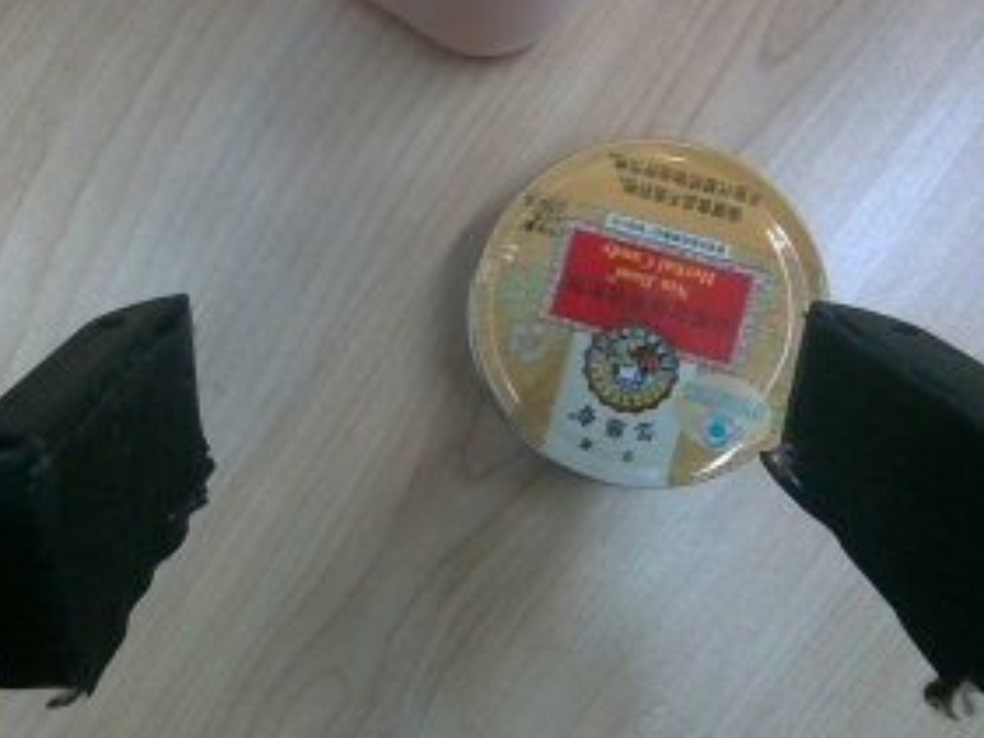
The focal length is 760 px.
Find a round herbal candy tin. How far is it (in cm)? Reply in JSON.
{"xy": [649, 285], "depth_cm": 15.1}
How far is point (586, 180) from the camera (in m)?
0.154
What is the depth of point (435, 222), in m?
0.179
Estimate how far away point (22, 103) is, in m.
0.191
